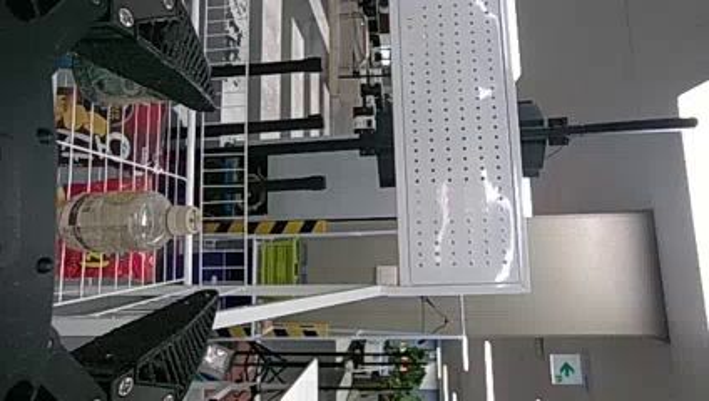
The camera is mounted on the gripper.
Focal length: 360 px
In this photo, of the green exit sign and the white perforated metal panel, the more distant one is the green exit sign.
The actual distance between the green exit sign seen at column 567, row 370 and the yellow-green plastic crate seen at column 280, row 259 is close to 2.414 m.
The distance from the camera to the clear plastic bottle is 0.353 m.
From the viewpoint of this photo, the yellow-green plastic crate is 1.911 m away.
